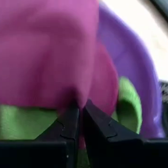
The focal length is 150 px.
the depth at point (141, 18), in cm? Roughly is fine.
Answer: About 38 cm from the camera.
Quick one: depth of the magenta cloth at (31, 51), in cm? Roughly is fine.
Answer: The depth is 12 cm.
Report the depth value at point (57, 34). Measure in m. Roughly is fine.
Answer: 0.12 m from the camera.
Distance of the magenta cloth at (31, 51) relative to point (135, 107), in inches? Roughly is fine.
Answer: ~4 in
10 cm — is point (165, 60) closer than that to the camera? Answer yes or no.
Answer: No
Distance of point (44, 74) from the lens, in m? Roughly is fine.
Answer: Maybe 0.12 m.
